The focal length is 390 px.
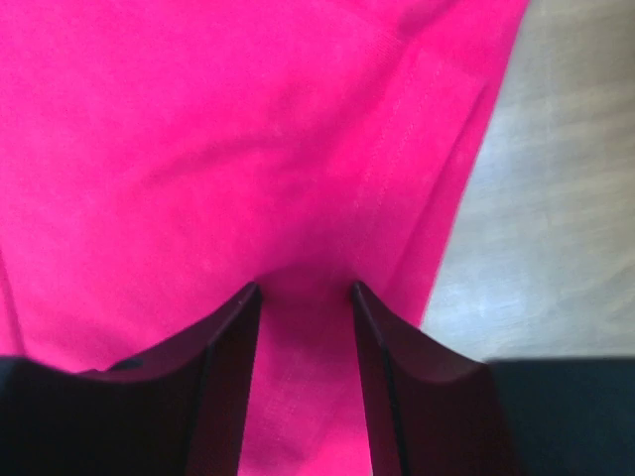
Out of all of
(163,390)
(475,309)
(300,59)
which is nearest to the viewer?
(163,390)

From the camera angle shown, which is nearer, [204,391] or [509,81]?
[204,391]

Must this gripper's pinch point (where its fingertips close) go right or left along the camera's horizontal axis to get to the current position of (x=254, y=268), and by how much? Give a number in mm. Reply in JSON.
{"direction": "left", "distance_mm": 19}

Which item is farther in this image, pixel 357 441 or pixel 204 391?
pixel 357 441

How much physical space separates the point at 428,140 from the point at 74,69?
131 millimetres

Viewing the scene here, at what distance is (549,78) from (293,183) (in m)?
0.10

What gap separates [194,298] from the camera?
155mm

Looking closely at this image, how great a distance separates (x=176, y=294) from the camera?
155mm

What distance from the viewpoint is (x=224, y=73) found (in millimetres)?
136

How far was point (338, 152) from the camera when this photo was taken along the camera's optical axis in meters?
0.14

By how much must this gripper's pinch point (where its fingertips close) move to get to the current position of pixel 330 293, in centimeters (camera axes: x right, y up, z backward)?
(1.0, -0.1, -0.3)

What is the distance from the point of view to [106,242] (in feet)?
0.50

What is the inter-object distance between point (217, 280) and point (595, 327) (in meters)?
0.15

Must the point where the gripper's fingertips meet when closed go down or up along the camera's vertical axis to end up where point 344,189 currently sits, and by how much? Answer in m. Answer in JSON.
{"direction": "up", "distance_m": 0.038}

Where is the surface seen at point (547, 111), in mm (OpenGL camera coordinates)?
(81, 46, -138)

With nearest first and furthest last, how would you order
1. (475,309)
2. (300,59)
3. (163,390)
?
(163,390) < (300,59) < (475,309)

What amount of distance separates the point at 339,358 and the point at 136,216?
0.321 feet

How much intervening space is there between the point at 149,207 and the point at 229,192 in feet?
0.11

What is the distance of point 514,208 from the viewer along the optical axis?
146 mm

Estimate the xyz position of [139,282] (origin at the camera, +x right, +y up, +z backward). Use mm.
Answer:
(-72, -17, -154)

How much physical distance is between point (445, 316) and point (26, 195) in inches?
6.78

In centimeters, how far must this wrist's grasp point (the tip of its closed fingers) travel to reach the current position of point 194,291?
4.4

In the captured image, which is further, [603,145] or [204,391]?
[603,145]

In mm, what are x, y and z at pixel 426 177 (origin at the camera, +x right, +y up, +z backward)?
(38, 23, -142)

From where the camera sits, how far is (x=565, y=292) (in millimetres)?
151

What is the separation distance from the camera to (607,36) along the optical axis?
132mm

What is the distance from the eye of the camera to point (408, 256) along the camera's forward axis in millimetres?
149
